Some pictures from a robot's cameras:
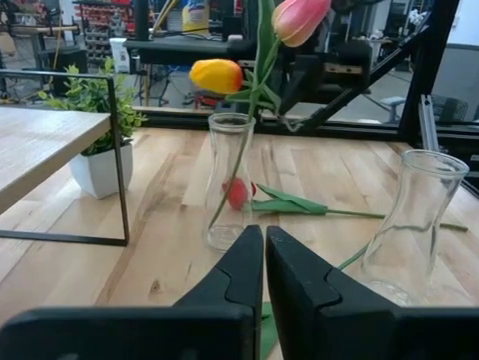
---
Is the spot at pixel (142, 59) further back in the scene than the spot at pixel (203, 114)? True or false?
true
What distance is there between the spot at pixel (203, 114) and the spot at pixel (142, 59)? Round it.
45 cm
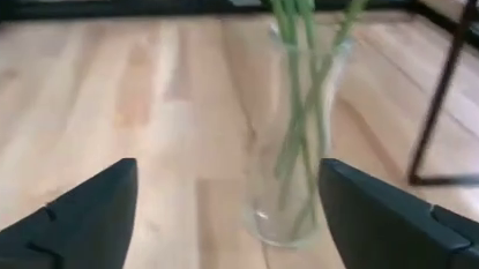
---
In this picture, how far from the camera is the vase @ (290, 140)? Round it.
23 cm
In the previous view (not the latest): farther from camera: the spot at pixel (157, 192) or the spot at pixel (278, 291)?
the spot at pixel (157, 192)
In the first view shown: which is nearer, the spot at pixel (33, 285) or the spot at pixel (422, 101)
the spot at pixel (33, 285)
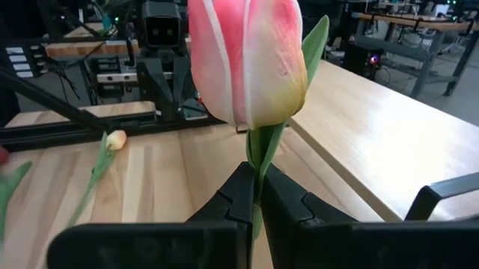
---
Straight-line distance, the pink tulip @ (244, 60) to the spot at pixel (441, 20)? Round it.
345 cm
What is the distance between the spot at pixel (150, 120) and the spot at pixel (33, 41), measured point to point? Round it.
123 cm
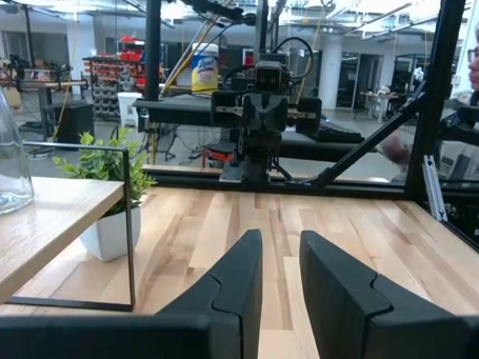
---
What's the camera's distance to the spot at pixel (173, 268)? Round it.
46 cm
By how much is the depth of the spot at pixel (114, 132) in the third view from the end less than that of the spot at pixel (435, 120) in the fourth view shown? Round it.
33 cm
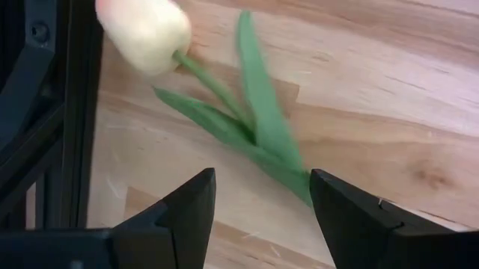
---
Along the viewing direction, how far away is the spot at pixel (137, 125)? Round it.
17 cm
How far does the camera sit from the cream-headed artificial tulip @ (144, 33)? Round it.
12 cm
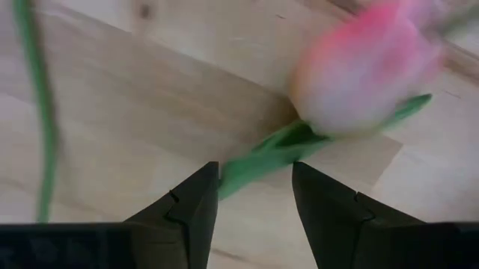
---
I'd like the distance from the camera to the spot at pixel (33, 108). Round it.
11 cm
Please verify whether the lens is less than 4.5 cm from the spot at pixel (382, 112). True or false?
false
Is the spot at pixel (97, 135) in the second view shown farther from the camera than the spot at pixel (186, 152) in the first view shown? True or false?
false
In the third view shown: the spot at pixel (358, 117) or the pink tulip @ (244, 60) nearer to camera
the pink tulip @ (244, 60)
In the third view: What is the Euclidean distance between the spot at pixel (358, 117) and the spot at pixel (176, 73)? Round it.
23 cm
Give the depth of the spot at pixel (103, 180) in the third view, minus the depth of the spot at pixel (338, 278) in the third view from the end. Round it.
33 cm
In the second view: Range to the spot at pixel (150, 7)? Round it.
63 cm
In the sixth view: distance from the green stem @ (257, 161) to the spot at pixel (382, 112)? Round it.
6 cm
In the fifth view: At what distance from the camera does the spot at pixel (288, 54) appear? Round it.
13 cm
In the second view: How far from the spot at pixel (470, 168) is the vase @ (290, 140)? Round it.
21 cm
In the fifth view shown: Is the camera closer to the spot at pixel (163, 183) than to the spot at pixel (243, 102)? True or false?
false
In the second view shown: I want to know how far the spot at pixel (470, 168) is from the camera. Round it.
35 cm
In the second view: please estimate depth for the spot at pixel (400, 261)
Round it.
8 cm
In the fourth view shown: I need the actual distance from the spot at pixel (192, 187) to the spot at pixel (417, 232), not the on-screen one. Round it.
47 cm
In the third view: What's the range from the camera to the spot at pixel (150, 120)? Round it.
54 cm
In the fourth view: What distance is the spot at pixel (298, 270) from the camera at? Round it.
47 cm
